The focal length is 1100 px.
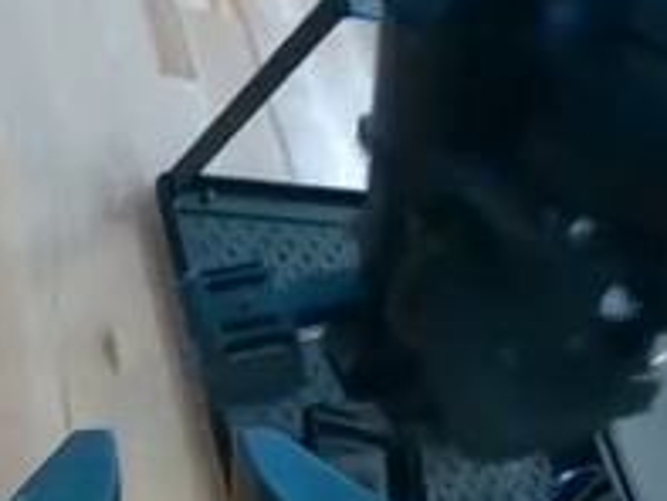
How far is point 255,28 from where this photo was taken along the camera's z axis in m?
0.67

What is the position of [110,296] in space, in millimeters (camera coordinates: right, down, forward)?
(-106, 21, 511)

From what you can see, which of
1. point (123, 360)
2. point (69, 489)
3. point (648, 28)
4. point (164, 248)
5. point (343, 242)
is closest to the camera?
point (69, 489)

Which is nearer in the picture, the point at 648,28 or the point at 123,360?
the point at 648,28

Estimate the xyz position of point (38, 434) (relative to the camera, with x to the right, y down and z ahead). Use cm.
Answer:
(-12.5, 7.8, 45.2)

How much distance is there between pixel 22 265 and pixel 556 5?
282 millimetres

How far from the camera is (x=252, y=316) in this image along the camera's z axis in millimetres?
374

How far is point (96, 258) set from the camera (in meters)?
0.52

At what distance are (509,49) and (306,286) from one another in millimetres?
114

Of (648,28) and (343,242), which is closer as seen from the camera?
(648,28)

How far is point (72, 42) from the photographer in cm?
57.7

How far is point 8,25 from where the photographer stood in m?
0.56

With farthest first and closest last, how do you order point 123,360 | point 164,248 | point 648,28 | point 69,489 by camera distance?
1. point 164,248
2. point 123,360
3. point 648,28
4. point 69,489

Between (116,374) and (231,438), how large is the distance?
0.06 meters

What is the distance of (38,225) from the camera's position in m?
0.51

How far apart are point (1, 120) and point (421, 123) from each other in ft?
0.88

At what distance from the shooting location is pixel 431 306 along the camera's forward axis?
0.35 m

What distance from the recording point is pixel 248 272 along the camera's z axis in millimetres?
392

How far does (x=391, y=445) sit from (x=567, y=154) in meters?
0.28

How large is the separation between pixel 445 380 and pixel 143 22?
13.56 inches

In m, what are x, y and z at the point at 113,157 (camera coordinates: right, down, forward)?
(-0.113, -0.048, 0.555)

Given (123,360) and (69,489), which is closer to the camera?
(69,489)

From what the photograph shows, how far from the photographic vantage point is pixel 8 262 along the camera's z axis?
485 mm
